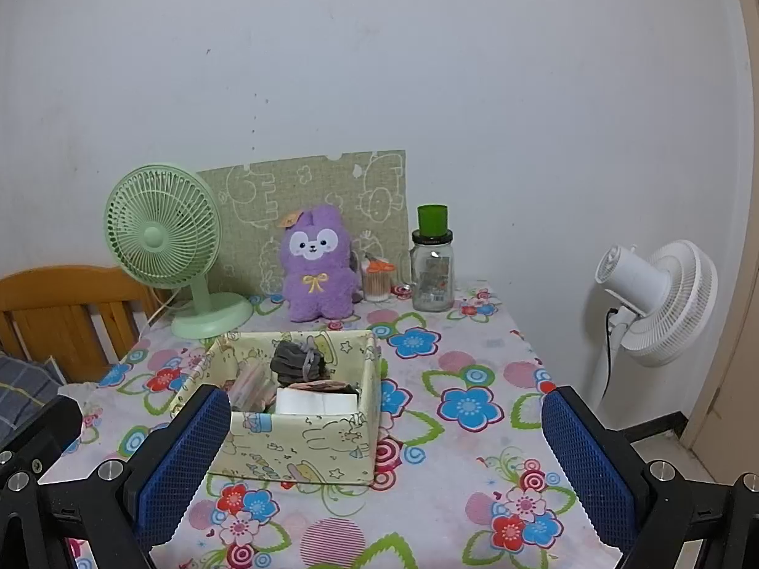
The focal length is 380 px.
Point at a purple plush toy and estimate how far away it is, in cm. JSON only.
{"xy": [321, 282], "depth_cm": 66.2}
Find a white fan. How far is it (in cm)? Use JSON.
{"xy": [666, 294], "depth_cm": 62.2}
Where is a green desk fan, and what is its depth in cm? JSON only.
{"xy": [160, 213], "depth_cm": 50.7}
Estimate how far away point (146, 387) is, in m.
0.49
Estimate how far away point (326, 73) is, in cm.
65.0
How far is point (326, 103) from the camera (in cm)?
67.3
